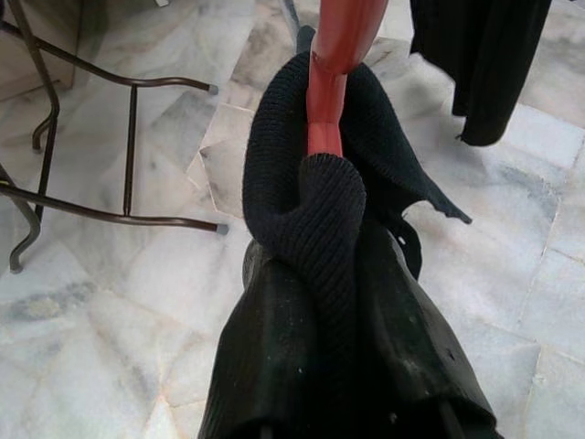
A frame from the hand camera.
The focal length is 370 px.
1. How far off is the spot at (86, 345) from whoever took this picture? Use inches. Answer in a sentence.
The camera sees the spot at (86, 345) at a depth of 35.1 inches.
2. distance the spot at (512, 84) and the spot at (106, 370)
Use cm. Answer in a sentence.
A straight line from the spot at (512, 84) to the spot at (106, 370) would be 98.3 centimeters long.
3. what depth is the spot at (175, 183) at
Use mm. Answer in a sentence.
The spot at (175, 183) is at a depth of 1008 millimeters.
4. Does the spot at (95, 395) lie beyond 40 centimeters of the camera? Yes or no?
yes
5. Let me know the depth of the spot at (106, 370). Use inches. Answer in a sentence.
Along the camera's viewing axis, the spot at (106, 370) is 33.7 inches out.
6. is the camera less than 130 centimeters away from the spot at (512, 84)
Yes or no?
yes
